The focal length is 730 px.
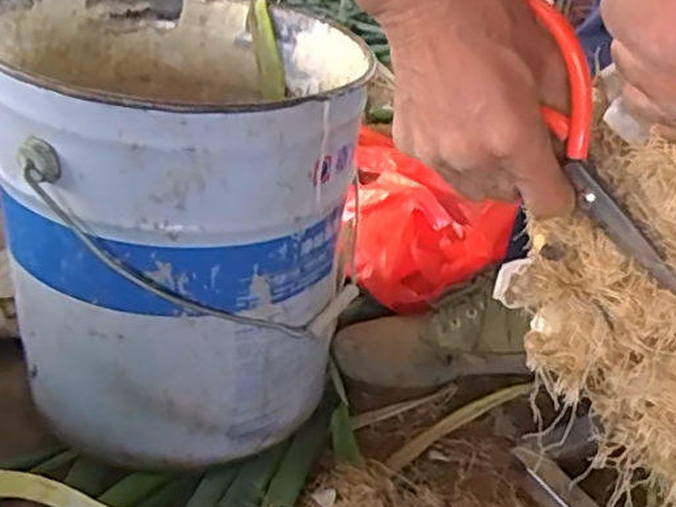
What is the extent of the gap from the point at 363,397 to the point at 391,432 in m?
0.05

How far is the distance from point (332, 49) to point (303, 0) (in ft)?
3.93

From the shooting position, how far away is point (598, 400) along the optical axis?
42.2 centimetres

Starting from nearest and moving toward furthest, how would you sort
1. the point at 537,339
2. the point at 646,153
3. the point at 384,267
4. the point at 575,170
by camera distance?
the point at 646,153
the point at 575,170
the point at 537,339
the point at 384,267

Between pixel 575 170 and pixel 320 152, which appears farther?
pixel 320 152

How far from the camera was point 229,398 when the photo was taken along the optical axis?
0.59m

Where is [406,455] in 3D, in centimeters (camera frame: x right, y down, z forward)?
(6.4, 18.3, 65.5)

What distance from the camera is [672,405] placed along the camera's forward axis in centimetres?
36.8

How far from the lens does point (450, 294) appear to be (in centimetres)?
72.9

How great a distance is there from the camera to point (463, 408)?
0.70 m

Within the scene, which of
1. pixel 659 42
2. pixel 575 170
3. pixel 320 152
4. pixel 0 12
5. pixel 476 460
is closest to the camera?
pixel 659 42

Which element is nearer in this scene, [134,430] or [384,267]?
[134,430]

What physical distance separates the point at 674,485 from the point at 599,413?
5.8cm

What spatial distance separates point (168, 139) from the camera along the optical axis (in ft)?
1.52

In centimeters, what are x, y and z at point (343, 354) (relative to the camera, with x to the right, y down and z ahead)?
(0.8, 10.2, 73.3)

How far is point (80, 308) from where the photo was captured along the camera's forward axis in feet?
1.76

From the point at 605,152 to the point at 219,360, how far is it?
1.076 ft

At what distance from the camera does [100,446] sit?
0.62 metres

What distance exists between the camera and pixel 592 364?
16.85 inches

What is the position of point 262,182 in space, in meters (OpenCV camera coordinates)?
(-0.048, -0.046, 0.497)

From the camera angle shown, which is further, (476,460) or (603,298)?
(476,460)

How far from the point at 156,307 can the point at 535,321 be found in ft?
0.86
